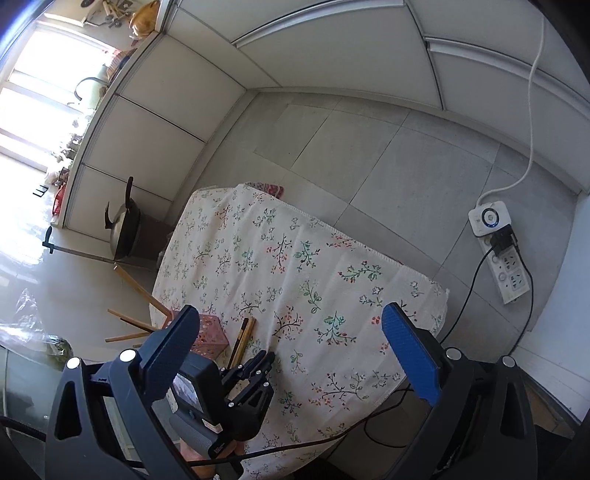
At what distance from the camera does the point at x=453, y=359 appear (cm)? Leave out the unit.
5.9
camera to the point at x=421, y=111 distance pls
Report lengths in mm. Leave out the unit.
496
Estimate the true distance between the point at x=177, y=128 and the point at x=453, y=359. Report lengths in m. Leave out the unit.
1.340
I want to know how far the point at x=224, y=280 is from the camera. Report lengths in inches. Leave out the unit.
16.5
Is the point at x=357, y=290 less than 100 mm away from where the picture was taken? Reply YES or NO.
NO
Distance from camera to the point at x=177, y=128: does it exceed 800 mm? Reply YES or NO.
YES
